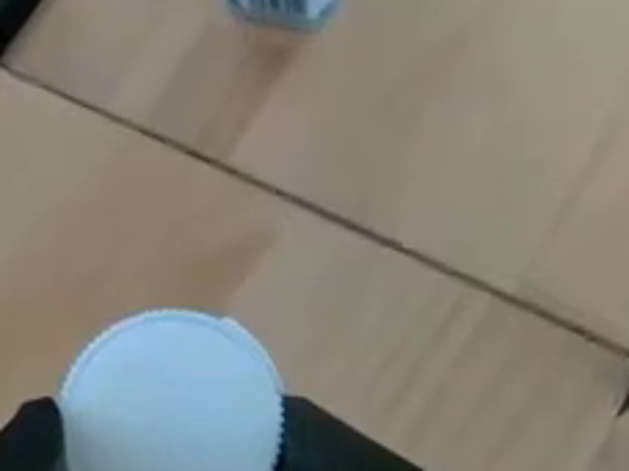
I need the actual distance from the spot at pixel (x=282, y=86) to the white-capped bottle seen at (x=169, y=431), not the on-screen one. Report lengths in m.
0.215 meters
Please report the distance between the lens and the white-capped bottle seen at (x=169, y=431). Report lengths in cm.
9.3 centimeters
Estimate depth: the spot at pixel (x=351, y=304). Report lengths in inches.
8.5 inches
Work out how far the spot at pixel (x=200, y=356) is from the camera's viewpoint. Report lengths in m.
0.097 meters
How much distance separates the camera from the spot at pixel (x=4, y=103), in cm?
24.2 centimeters
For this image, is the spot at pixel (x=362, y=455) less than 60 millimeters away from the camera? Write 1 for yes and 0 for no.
0
